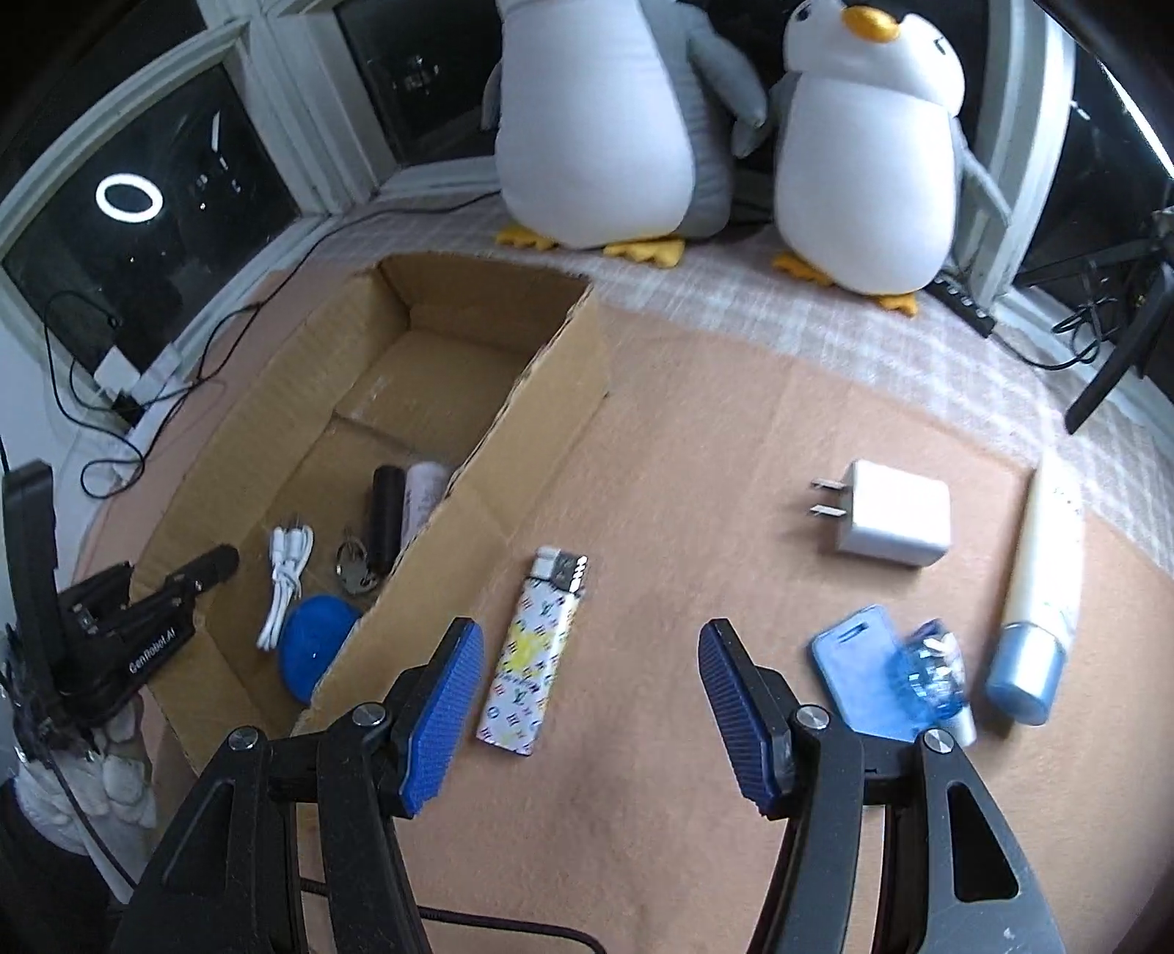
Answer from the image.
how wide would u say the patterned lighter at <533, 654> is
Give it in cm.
About 2.2 cm.

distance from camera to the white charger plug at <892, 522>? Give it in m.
Its depth is about 0.149 m.

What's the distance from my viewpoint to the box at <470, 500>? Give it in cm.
14.7 cm or so.

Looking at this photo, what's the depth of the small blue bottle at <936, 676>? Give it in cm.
It's about 12.5 cm away.

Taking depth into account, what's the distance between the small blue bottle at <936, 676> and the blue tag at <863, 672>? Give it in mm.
It comes to 32 mm.

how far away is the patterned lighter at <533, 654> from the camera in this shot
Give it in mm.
Close to 163 mm.

